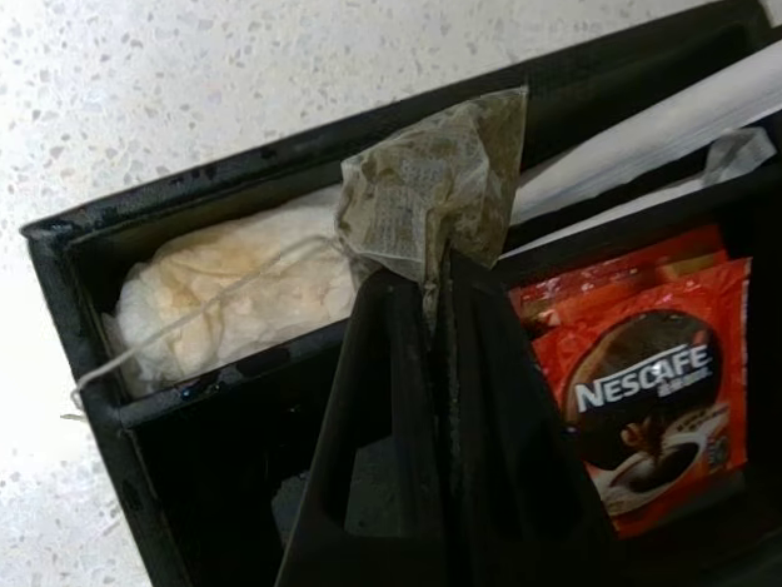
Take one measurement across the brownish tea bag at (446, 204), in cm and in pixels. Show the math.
Real size ≈ 3.4 cm
Opposite edges: (350, 257), (519, 165)
Size in pixels = √((519 − 350)² + (257 − 165)²) = 192 px
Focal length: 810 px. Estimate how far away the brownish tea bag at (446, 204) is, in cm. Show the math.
Depth = focal length × real size / size in pixels = 810 × 3.4 / 192 = 14.3 cm
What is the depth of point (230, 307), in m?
0.150
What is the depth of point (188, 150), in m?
0.244
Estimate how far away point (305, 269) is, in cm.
15.3
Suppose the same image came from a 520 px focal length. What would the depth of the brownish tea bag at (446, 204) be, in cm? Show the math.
Depth = focal length × real size / size in pixels = 520 × 3.4 / 192 = 9.2 cm
